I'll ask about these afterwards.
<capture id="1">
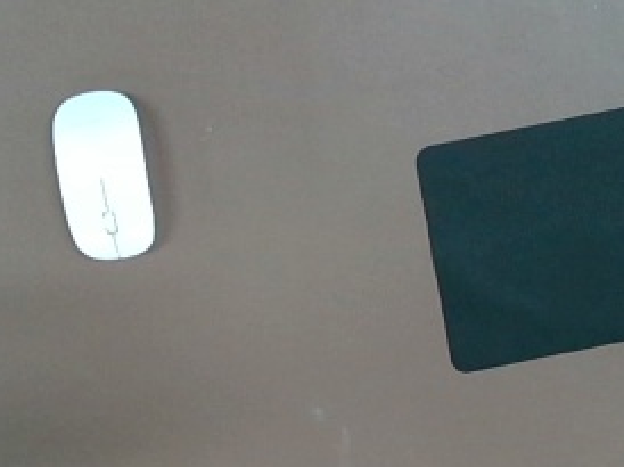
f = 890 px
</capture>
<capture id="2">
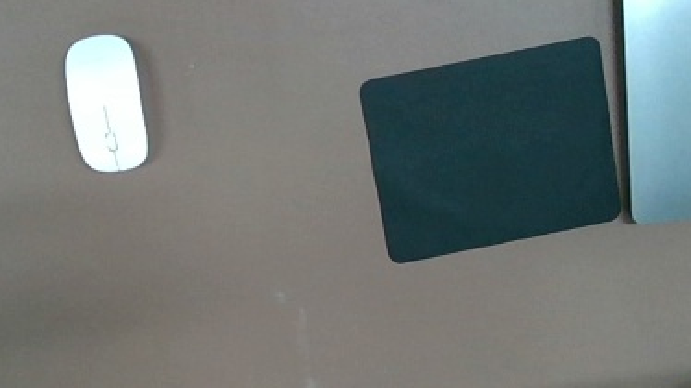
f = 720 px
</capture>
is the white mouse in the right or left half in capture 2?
left
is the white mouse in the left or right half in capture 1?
left
